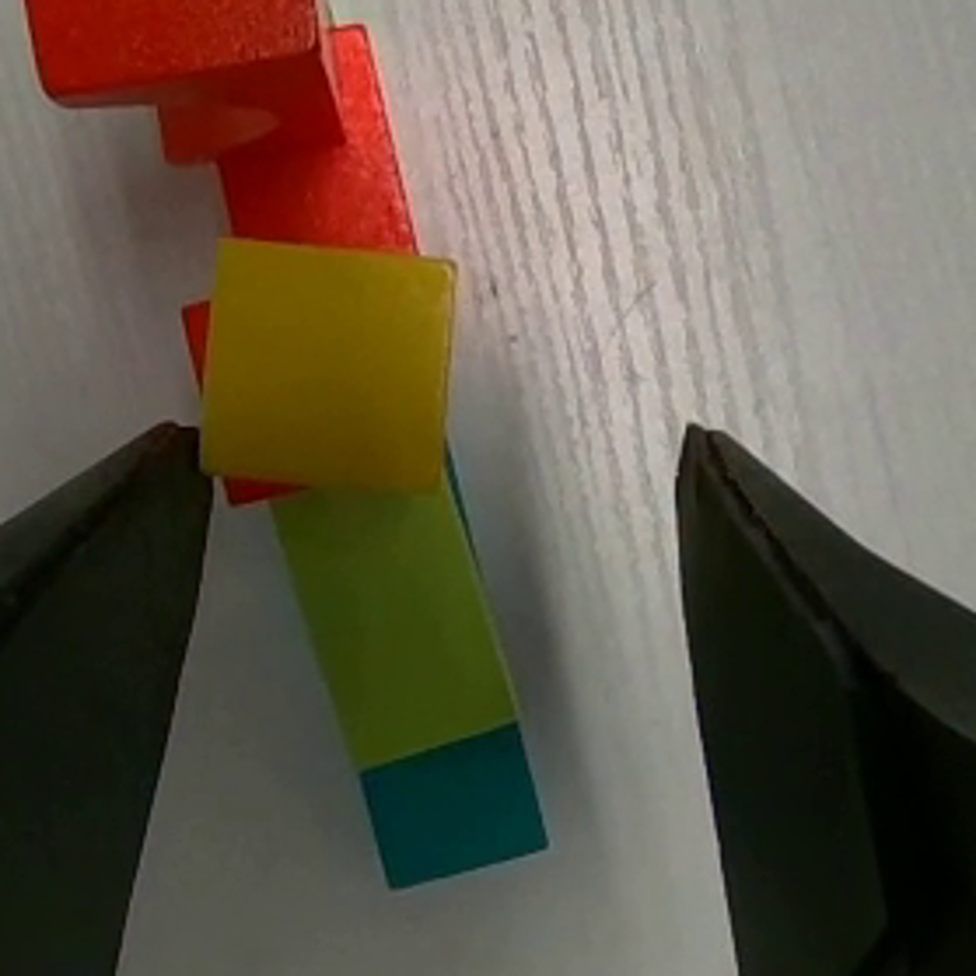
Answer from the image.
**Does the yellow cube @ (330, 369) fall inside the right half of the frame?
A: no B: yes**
A

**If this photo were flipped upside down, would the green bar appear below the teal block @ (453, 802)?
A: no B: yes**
B

